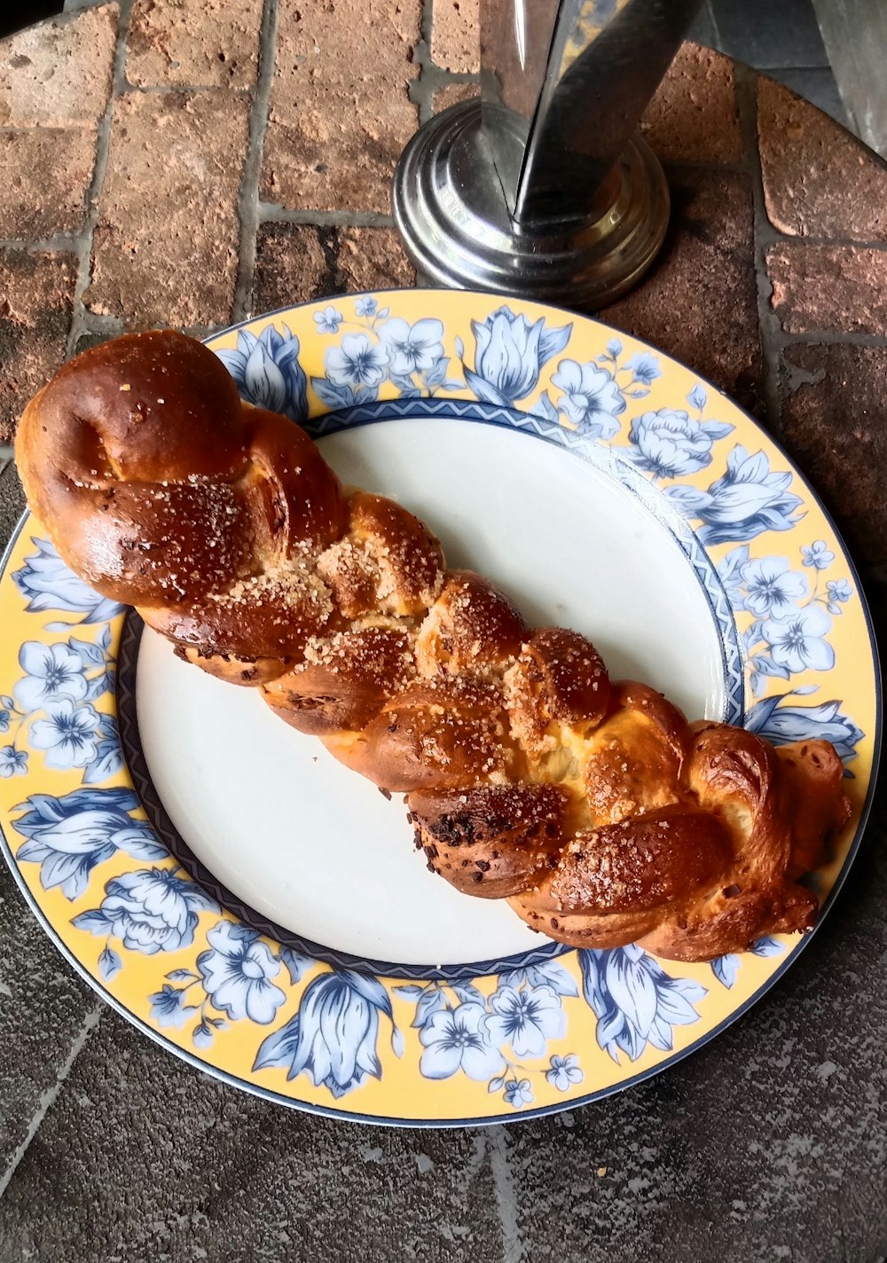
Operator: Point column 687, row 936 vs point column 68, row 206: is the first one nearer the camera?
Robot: Yes
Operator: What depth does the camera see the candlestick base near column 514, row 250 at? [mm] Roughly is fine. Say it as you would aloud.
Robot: Four hundred forty-six millimetres
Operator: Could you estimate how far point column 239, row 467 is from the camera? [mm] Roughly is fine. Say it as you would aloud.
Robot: Three hundred eighty-three millimetres
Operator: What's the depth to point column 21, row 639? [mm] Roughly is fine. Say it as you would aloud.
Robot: Four hundred four millimetres
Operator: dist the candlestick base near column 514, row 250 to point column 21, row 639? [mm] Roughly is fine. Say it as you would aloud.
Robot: Two hundred six millimetres
